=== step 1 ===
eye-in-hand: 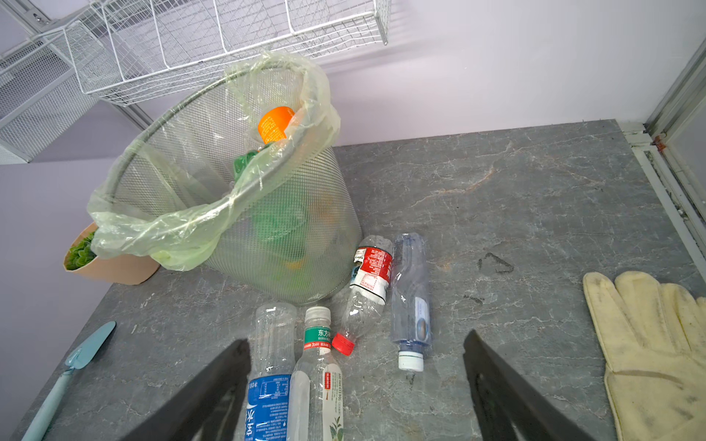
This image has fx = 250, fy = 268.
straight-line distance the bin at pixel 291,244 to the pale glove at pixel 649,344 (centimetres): 43
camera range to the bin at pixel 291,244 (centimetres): 30
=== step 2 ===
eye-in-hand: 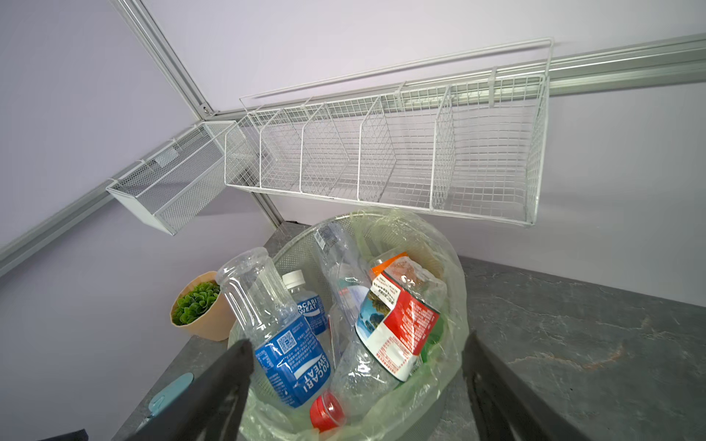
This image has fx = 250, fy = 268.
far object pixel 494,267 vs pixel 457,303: pixel 494,267
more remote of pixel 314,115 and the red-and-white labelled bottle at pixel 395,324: pixel 314,115
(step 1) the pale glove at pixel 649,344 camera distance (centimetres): 29
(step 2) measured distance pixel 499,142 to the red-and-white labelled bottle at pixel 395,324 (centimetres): 32
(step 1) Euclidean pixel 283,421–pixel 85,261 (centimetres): 52
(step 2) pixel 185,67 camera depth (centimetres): 61
